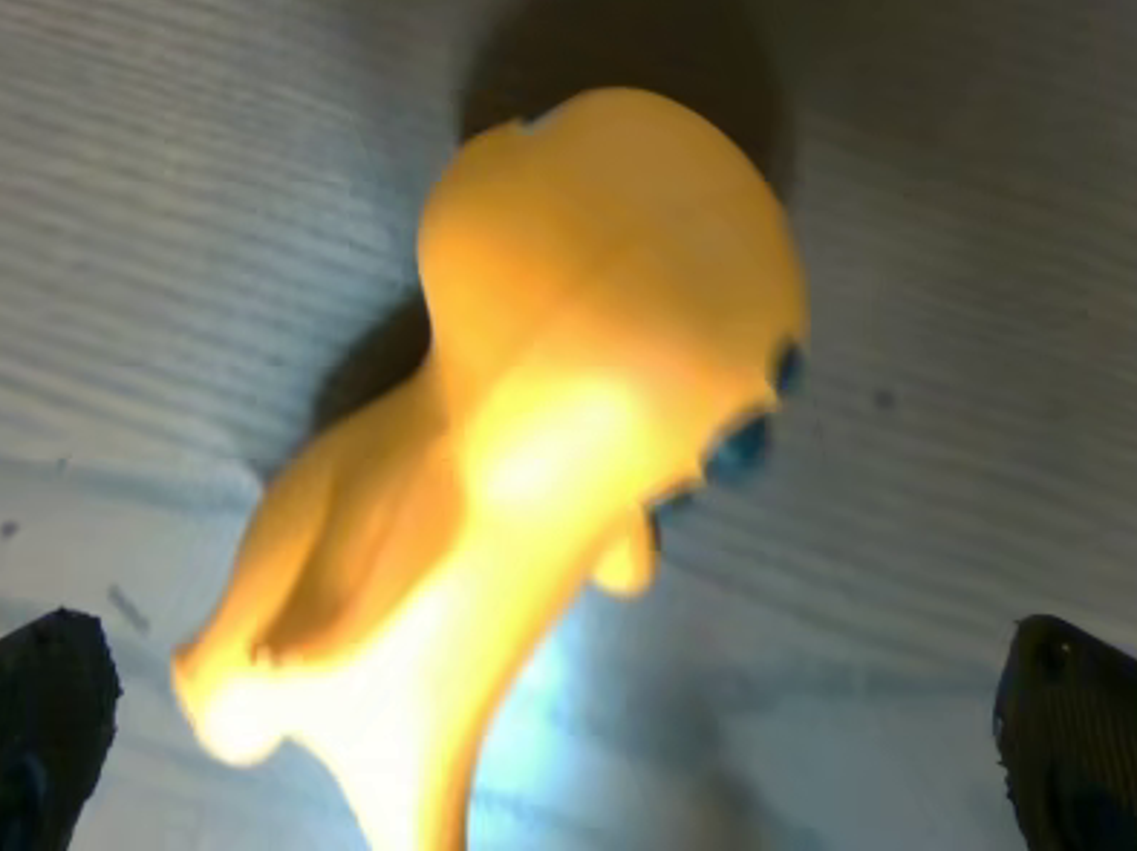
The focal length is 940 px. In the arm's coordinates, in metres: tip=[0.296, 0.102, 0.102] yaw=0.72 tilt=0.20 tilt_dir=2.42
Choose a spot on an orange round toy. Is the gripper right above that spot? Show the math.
Orange round toy: pixel (607, 258)
Spot straight below the gripper: (544, 470)
Gap right in the image ≈ 0.009 m
Gap up in the image ≈ 0.032 m
Image right, in the arm's axes = (cos(yaw), sin(yaw)) = (cos(0.72), sin(0.72)) = (0.752, 0.659)
Image up, in the arm's axes = (-sin(yaw), cos(yaw)) = (-0.659, 0.752)
Move = gap right × image right + gap up × image up = 0.009 × (0.752, 0.659) + 0.032 × (-0.659, 0.752) = (-0.014, 0.030) m
New position = tip + move = (0.296, 0.102) + (-0.014, 0.030) = (0.282, 0.132) m
Distance to move = √((-0.014)² + 0.030²) = 0.033 m
Lined up (within 0.02 m)? 0.033 ≥ 0.02, so no
